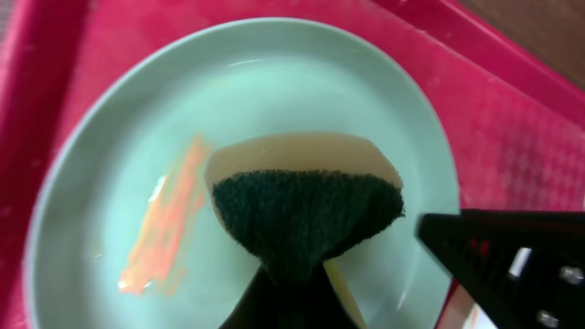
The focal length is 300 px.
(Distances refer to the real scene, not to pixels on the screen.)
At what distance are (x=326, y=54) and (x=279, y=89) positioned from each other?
0.029 meters

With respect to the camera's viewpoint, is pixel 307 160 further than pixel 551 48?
No

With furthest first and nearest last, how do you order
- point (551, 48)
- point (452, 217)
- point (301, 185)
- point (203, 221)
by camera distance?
point (551, 48), point (452, 217), point (203, 221), point (301, 185)

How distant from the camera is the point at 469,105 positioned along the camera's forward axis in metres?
0.190

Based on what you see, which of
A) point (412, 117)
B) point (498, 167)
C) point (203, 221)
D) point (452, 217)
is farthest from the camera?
point (498, 167)

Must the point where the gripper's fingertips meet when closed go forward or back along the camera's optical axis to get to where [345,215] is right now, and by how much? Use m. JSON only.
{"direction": "back", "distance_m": 0.024}

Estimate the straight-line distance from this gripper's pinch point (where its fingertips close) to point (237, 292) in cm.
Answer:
5.0

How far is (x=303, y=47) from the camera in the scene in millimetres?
132

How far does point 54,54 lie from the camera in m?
0.097

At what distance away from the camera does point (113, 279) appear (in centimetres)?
11.2

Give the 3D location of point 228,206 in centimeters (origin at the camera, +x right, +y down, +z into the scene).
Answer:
(-1.5, 1.0, 7.1)

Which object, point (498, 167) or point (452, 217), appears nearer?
point (452, 217)

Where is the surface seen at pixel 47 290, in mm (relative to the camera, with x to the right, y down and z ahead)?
(-86, 44, 103)

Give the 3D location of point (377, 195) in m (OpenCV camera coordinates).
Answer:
(0.021, 0.007, 0.074)

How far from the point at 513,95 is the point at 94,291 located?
0.270m

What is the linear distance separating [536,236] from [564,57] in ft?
0.676

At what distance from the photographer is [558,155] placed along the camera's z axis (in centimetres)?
24.0

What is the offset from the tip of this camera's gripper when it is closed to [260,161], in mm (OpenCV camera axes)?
(-14, -36, 36)

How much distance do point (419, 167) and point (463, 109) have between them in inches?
2.11

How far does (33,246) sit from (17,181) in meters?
0.023

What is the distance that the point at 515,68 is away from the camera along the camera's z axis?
0.193 metres

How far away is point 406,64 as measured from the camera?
6.53 inches

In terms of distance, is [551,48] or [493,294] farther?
[551,48]

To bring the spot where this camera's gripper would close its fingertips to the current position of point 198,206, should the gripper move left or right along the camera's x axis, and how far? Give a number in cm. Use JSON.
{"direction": "left", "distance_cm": 3.8}

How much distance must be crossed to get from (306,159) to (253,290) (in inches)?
3.10

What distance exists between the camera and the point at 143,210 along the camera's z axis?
0.114m

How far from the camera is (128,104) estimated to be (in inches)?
4.22
